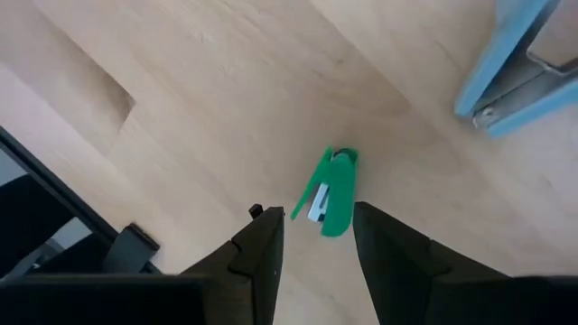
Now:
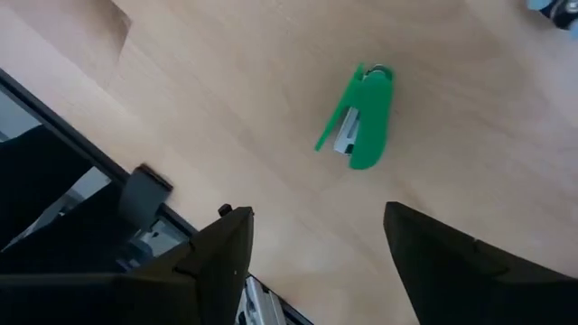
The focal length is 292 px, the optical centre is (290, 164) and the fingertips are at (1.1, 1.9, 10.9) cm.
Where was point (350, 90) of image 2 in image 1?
[321, 168]
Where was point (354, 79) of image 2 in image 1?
[324, 159]
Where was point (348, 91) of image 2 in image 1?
[319, 168]
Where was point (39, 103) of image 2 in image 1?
[33, 158]
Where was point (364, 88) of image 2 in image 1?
[332, 167]
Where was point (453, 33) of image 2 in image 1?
[404, 126]
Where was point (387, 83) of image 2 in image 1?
[352, 164]
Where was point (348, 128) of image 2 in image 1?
[319, 200]
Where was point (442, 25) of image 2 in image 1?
[394, 119]
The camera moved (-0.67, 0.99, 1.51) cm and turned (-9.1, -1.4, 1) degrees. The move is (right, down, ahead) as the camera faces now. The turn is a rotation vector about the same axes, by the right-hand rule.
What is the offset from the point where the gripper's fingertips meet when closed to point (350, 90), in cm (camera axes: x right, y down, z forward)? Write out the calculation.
Match in image 1: (321, 168)
Lens distortion: small
Without the rotation = (321, 168) rotated by (9.1, 1.4, -1) degrees = (328, 121)
Shift in y = 121 - 90 = 31 px
Pixels from centre = 121 - 164 = -43 px
Depth = (focal length × move down - pixels from centre × move ahead) / shift = (292 × 0.99 - (-43) × 1.51) / 31 = (289.08 - (-64.93)) / 31 = 354.01 / 31 = 11.4 cm
Right of the camera = (x - centre x) × depth / focal length = (350 - 290) × 11.4 / 292 = 2.3 cm
Down from the camera = (y - centre y) × depth / focal length = (90 - 164) × 11.4 / 292 = -2.9 cm
Offset = (right, down, depth) - fingertips = (2.3, -2.9, 11.4) - (1.1, 1.9, 10.9) = (1.2, -4.8, 0.5) cm
Is that point where the fingertips would close? no
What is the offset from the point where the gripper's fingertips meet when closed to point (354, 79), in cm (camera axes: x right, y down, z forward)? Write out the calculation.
Match in image 1: (324, 159)
Lens distortion: small
Without the rotation = (324, 159) rotated by (9.1, 1.4, -1) degrees = (331, 111)
Shift in y = 111 - 79 = 32 px
Pixels from centre = 111 - 164 = -53 px
Depth = (focal length × move down - pixels from centre × move ahead) / shift = (292 × 0.99 - (-53) × 1.51) / 32 = (289.08 - (-80.03)) / 32 = 369.11 / 32 = 11.5 cm
Right of the camera = (x - centre x) × depth / focal length = (354 - 290) × 11.5 / 292 = 2.5 cm
Down from the camera = (y - centre y) × depth / focal length = (79 - 164) × 11.5 / 292 = -3.3 cm
Offset = (right, down, depth) - fingertips = (2.5, -3.3, 11.5) - (1.1, 1.9, 10.9) = (1.4, -5.2, 0.6) cm
Is that point where the fingertips would close? no
